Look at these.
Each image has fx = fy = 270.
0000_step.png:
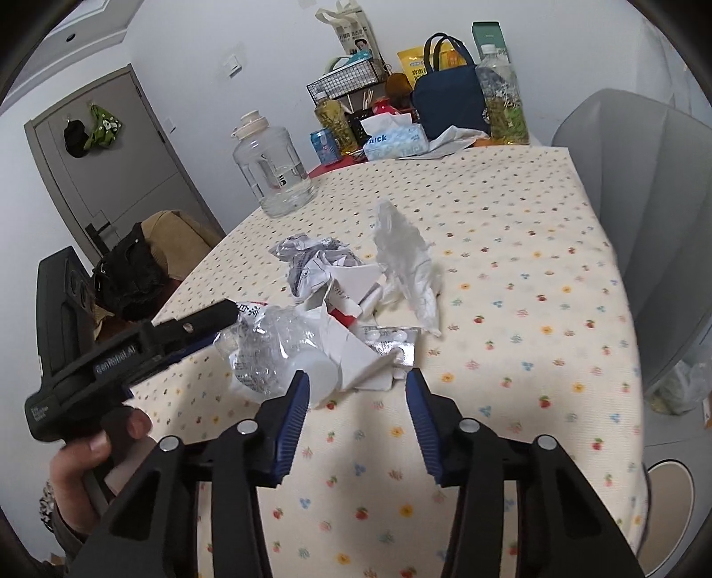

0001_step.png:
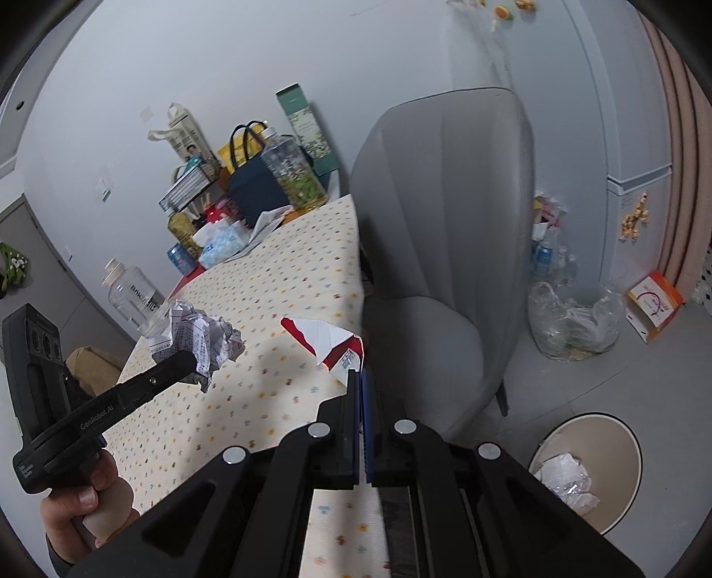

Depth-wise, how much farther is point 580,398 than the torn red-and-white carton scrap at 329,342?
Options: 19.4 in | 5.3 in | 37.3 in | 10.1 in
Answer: 19.4 in
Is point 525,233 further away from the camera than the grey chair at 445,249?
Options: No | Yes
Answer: No
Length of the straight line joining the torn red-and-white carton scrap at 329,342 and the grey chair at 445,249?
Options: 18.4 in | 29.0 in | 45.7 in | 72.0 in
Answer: 18.4 in
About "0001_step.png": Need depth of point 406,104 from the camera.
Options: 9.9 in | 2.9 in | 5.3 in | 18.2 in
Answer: 18.2 in
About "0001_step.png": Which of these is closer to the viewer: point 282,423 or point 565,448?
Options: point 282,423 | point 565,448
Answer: point 282,423
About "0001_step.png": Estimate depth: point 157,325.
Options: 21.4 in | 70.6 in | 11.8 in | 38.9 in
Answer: 21.4 in
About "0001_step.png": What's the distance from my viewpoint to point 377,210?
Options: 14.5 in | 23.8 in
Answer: 23.8 in
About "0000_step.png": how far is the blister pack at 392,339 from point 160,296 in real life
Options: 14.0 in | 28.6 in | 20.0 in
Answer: 28.6 in
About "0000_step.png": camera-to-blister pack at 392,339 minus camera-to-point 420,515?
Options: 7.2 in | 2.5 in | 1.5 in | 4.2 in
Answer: 2.5 in
